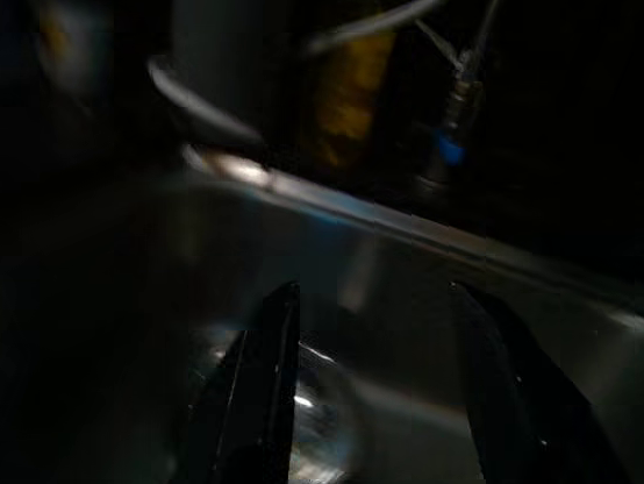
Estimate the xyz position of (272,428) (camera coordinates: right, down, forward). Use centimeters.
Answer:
(-0.7, 2.7, 7.0)

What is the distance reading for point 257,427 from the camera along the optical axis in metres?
0.07

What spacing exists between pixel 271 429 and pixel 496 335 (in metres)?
0.04

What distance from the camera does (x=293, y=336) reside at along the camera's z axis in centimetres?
9.3

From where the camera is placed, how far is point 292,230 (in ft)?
1.31

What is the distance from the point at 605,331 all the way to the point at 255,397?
386mm

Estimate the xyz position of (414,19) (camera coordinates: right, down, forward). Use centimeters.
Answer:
(6.6, -15.8, 32.7)

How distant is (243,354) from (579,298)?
364 millimetres

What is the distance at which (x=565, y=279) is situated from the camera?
373mm

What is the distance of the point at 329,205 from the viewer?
1.268 feet

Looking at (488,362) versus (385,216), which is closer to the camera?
(488,362)

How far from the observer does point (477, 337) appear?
0.09m

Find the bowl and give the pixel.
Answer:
(321, 422)

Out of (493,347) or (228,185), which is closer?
(493,347)

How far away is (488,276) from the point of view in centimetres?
38.2

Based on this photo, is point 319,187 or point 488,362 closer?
point 488,362

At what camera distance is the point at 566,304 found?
373 mm
